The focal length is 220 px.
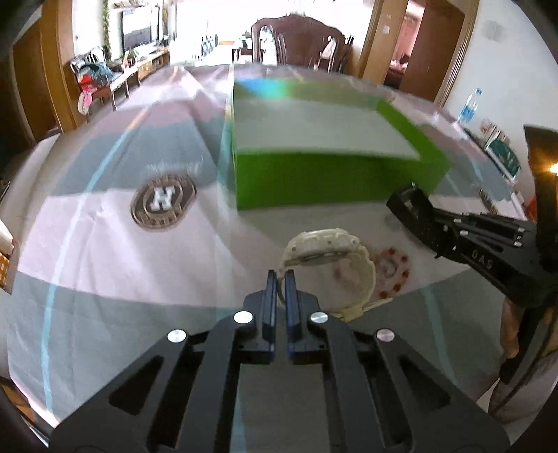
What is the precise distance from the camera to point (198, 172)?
24.2cm

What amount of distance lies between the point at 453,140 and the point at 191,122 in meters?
0.735

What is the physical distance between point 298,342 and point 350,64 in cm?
273.4

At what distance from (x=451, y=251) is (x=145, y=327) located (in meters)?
0.273

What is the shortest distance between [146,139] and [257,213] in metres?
0.234

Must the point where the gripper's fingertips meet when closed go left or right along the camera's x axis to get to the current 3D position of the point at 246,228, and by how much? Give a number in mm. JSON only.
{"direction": "left", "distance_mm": 32}

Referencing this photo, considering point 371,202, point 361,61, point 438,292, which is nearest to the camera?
point 438,292

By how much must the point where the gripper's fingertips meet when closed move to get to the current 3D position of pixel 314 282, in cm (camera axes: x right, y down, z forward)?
(3.0, 1.9, 5.0)

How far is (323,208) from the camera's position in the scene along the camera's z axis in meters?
0.232

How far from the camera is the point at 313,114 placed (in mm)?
341

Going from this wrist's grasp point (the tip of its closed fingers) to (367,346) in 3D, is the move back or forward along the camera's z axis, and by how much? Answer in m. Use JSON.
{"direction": "back", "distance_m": 0.065}

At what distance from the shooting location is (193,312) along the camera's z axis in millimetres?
150

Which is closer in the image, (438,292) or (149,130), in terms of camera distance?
(438,292)

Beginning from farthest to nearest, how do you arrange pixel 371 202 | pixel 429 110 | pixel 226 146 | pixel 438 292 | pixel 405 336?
pixel 429 110 > pixel 226 146 > pixel 371 202 > pixel 438 292 > pixel 405 336

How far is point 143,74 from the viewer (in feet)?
8.042

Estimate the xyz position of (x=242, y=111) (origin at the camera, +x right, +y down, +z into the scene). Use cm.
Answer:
(-6.0, -17.8, 31.4)

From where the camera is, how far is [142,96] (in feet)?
1.299

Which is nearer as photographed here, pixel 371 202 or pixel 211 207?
pixel 211 207

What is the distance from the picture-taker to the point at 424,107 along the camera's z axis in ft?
2.083

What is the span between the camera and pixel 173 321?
0.470 feet

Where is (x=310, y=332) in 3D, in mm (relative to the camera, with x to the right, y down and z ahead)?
(12, 44, 76)

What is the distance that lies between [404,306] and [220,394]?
0.638 feet

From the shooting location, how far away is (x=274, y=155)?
16.6 cm

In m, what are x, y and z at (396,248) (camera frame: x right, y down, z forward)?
(0.129, 0.031, 0.212)

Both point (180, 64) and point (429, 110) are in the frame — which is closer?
point (429, 110)

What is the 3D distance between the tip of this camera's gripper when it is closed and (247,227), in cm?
8.5

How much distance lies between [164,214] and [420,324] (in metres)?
0.285
